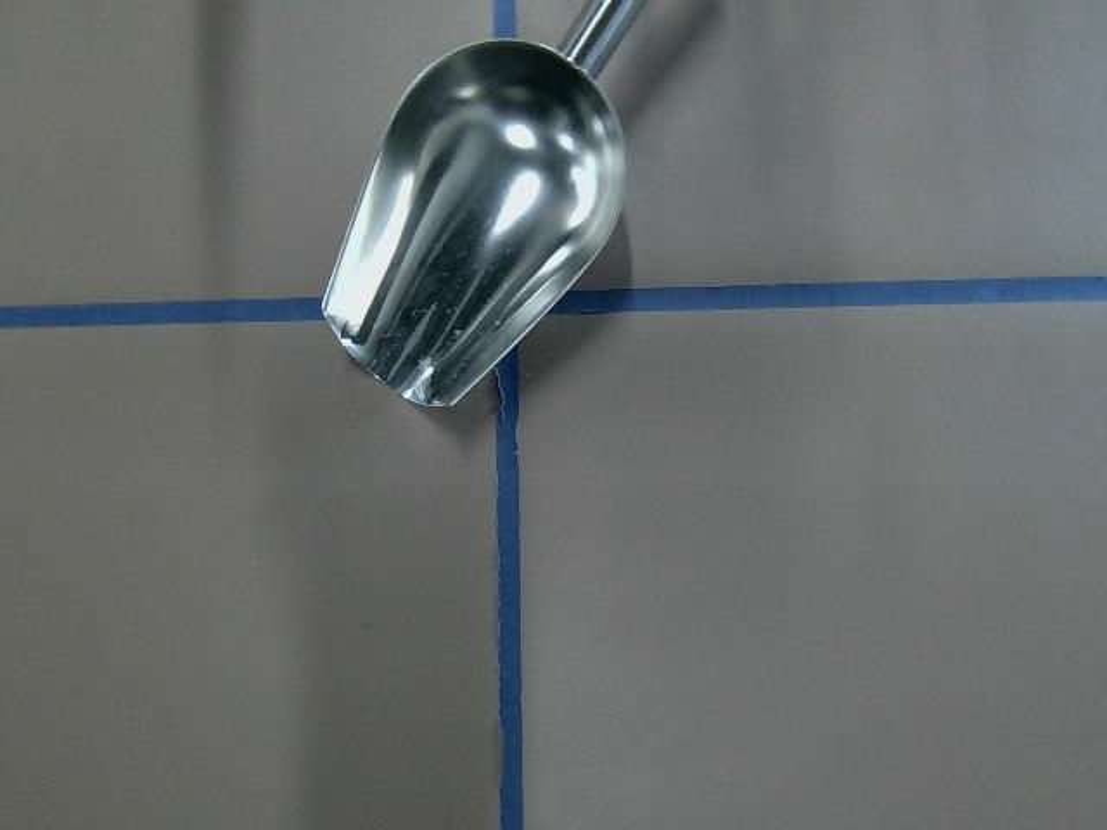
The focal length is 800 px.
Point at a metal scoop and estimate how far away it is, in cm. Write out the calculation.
Pixel: (490, 199)
Endpoints: (405, 396), (556, 52)
Apparent size = sqrt((556 - 405)**2 + (396 - 52)**2) = 376 px
True size ~ 14.8 cm
Distance = focal length * true size / apparent size = 800 * 14.8 / 376 = 31.5 cm
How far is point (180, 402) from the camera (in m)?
0.355
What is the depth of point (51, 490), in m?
0.358
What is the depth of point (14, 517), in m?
0.358
